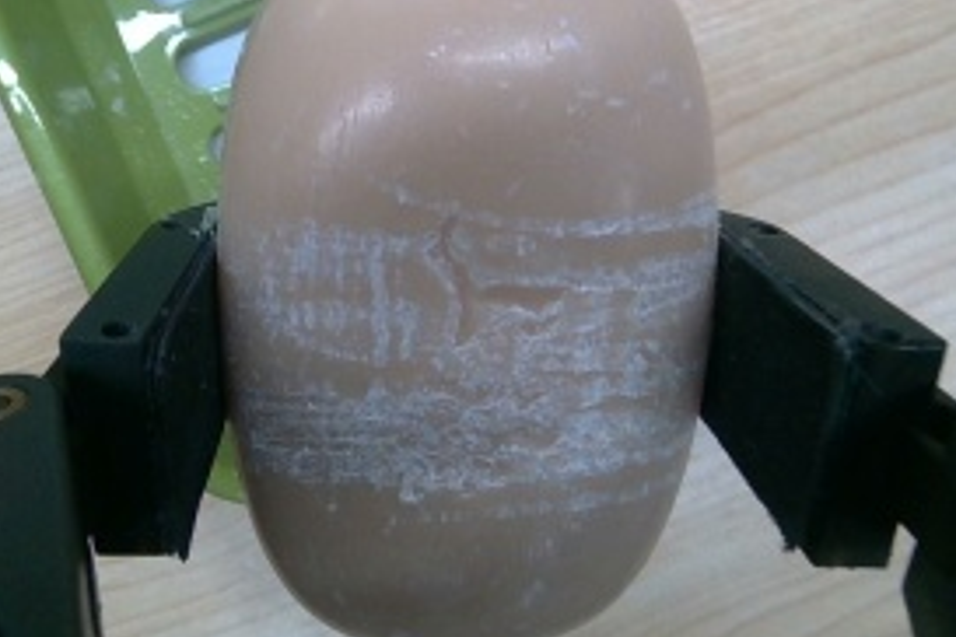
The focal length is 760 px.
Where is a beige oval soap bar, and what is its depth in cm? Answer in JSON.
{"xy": [467, 243], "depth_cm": 6.9}
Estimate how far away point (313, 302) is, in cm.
7.2
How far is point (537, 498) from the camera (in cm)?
7.5
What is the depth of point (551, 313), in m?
0.071
